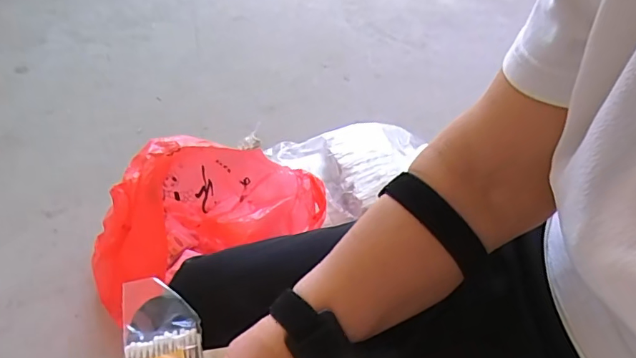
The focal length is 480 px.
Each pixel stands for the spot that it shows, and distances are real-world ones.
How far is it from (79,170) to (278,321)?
102.2 centimetres

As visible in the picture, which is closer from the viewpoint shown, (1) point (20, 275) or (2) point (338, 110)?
(1) point (20, 275)

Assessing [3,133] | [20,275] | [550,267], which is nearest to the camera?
[550,267]

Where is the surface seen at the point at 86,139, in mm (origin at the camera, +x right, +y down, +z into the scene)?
(-626, -108, 1265)

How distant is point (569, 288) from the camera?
0.32m

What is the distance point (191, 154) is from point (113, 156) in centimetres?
40.0

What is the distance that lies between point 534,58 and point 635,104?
6.3 cm

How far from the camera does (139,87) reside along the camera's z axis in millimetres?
1397

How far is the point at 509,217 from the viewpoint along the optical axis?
307 millimetres

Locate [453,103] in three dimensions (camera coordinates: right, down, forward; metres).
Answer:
(0.394, -0.220, 1.429)

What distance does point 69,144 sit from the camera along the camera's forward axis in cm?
124.1

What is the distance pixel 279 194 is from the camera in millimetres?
852

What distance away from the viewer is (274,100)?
1426mm

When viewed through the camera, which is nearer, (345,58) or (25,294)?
(25,294)

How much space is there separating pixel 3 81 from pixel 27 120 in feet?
0.48

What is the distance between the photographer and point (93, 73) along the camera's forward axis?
4.694 feet

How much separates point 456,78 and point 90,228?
1.10m

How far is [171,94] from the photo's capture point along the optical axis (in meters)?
1.40

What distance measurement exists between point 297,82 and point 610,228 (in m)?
1.30

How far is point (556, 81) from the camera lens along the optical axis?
9.49 inches

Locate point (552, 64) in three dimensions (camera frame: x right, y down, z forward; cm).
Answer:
(11.3, -5.5, 24.0)

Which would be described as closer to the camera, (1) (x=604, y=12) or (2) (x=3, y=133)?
(1) (x=604, y=12)

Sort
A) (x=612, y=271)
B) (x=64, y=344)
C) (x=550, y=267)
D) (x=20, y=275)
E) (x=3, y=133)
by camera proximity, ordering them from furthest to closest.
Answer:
(x=3, y=133) > (x=20, y=275) > (x=64, y=344) > (x=550, y=267) > (x=612, y=271)
